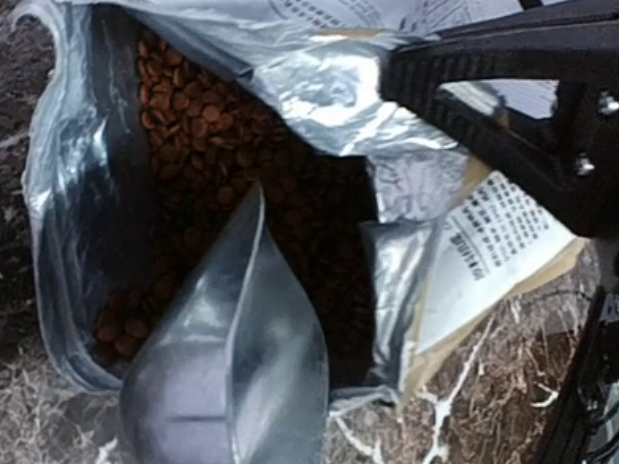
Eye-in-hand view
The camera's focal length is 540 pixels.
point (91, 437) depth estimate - 18.5 cm
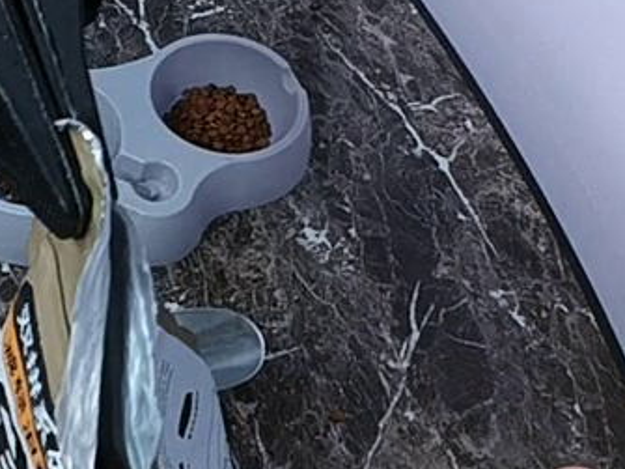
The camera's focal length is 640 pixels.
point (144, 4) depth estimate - 59.8 cm
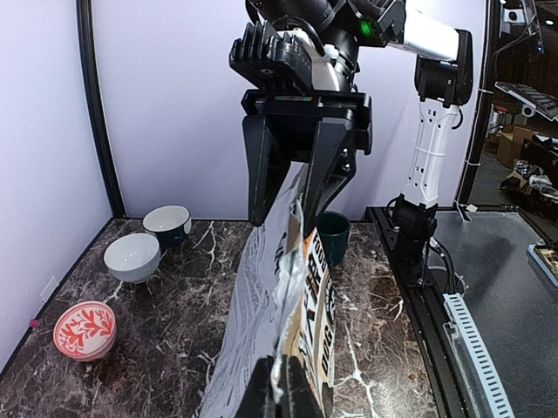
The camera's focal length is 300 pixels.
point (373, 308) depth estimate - 49.4 cm
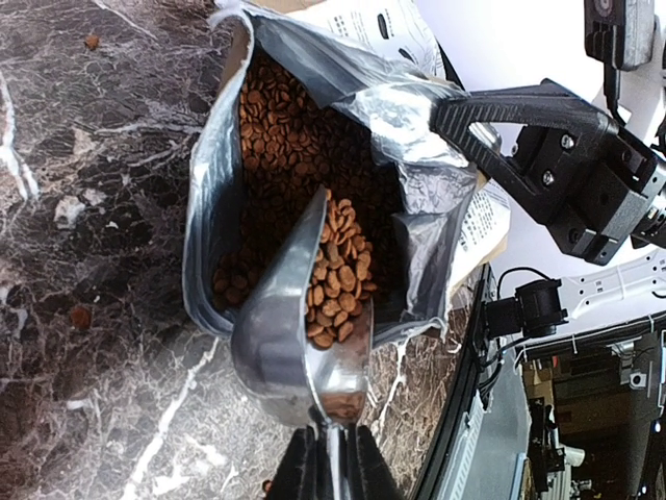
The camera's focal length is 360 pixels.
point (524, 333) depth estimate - 48.8 cm
